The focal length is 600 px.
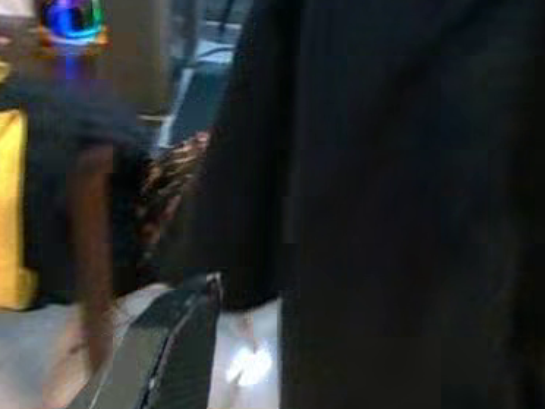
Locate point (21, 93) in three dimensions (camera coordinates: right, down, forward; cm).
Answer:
(-33.2, -14.9, 83.2)

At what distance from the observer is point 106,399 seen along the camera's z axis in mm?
79

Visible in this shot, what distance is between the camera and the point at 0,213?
2.380ft

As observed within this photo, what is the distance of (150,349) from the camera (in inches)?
3.41

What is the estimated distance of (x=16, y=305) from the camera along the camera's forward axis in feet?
2.55

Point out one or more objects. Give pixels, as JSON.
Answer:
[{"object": "cloth", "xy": [466, 163]}]

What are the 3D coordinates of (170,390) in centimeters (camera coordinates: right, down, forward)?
(-1.4, 2.6, 8.5)

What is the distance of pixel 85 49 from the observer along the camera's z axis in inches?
45.16

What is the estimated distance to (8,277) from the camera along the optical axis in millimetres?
755

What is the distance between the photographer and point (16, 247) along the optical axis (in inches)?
29.38

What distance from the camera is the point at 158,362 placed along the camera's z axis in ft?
0.28
